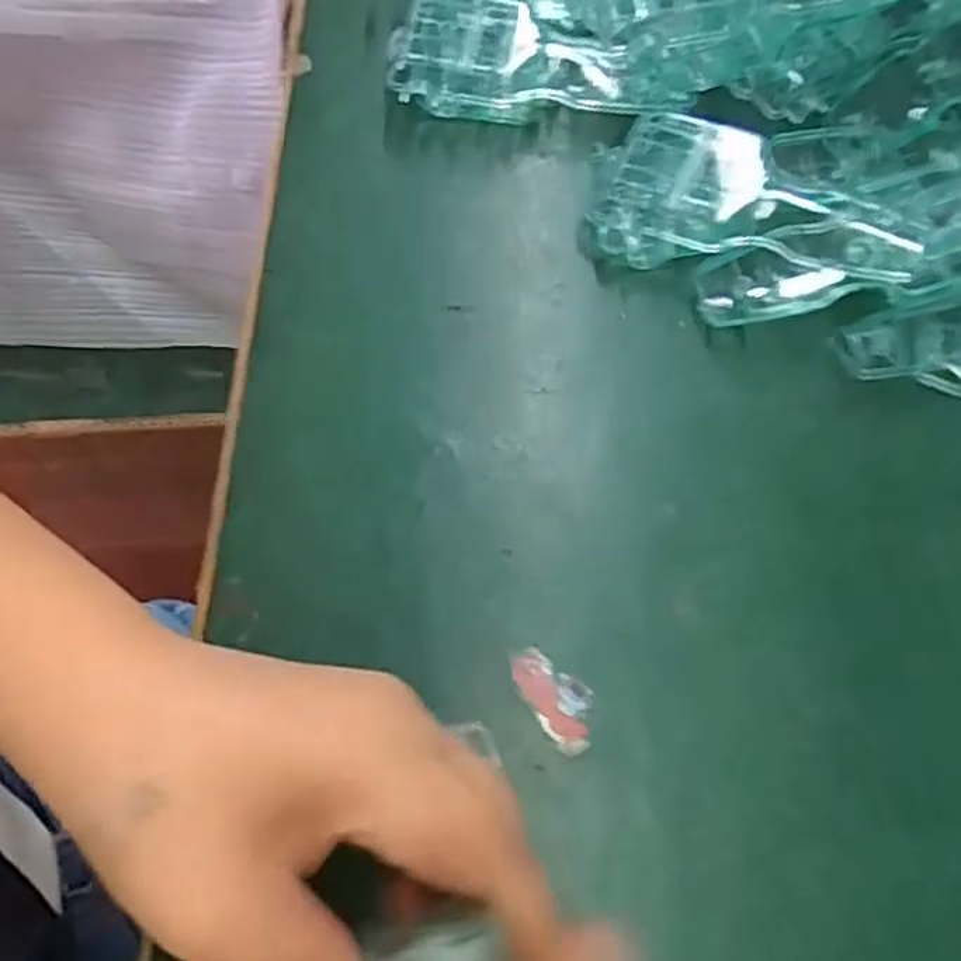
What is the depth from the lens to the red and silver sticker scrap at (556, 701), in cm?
27.8
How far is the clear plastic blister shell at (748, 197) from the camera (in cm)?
33.5
